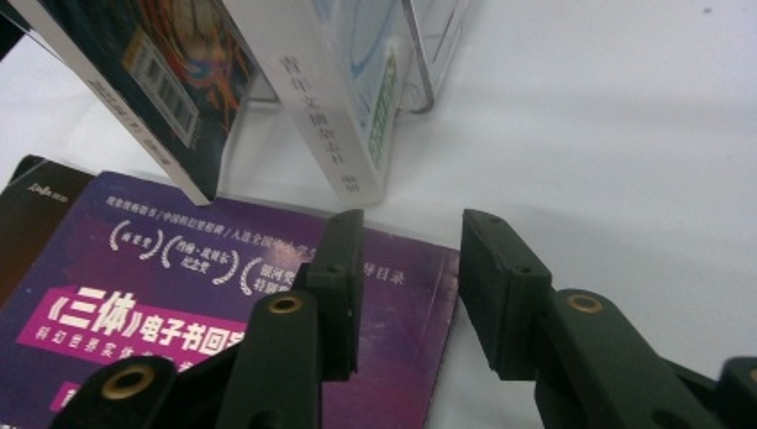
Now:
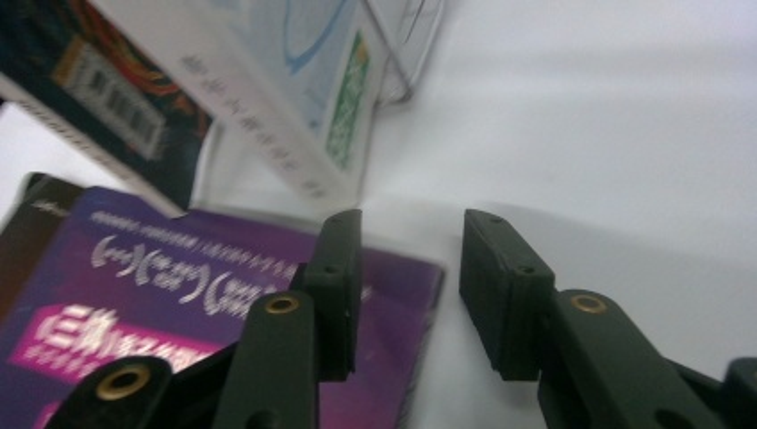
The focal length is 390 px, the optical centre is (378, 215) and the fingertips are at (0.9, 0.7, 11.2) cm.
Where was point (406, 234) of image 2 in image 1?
[429, 227]
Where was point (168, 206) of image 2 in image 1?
[198, 193]
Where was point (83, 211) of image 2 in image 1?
[95, 196]
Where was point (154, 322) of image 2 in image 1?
[183, 303]
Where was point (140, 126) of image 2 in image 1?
[181, 114]
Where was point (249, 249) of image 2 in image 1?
[280, 237]
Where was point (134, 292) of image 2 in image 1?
[159, 274]
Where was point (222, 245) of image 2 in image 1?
[252, 232]
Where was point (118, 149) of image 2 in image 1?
[165, 134]
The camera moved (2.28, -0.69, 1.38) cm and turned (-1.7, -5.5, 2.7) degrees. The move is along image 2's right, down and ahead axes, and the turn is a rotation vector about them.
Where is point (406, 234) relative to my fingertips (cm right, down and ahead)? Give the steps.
Match in image 1: (429, 227)
Lens distortion: small
Corrected for the turn = (429, 227) rotated by (1.7, 5.5, -2.7) degrees = (468, 212)
Shift in x = 468 - 406 = 62 px
Pixels from centre = 468 - 378 = 90 px
Depth = (focal length · move right - pixels from centre · move ahead) / shift = (390 · 2.28 - 90 · 1.38) / 62 = (889.2 - 124.2) / 62 = 765 / 62 = 12.3 cm
Right of the camera = (x - centre x) · depth / focal length = (406 - 378) · 12.3 / 390 = 0.9 cm
Down from the camera = (y - centre y) · depth / focal length = (234 - 215) · 12.3 / 390 = 0.6 cm
From the fingertips = (right, down, depth) - fingertips = (0.9, 0.6, 12.3) - (0.9, 0.7, 11.2) = (0.0, -0.1, 1.1) cm
Between the fingers? maybe
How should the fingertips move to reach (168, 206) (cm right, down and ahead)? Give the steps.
Match in image 1: (198, 193)
Lens distortion: small
Corrected for the turn = (198, 193) rotated by (1.7, 5.5, -2.7) degrees = (240, 190)
Shift in x = 240 - 168 = 72 px
Pixels from centre = 240 - 378 = -138 px
Depth = (focal length · move right - pixels from centre · move ahead) / shift = (390 · 2.28 - (-138) · 1.38) / 72 = (889.2 - (-190.44)) / 72 = 1079.64 / 72 = 15.0 cm
Right of the camera = (x - centre x) · depth / focal length = (168 - 378) · 15.0 / 390 = -8.1 cm
Down from the camera = (y - centre y) · depth / focal length = (206 - 215) · 15.0 / 390 = -0.3 cm
From the fingertips = (right, down, depth) - fingertips = (-8.1, -0.3, 15.0) - (0.9, 0.7, 11.2) = (-9.0, -1.0, 3.8) cm
Between the fingers? no
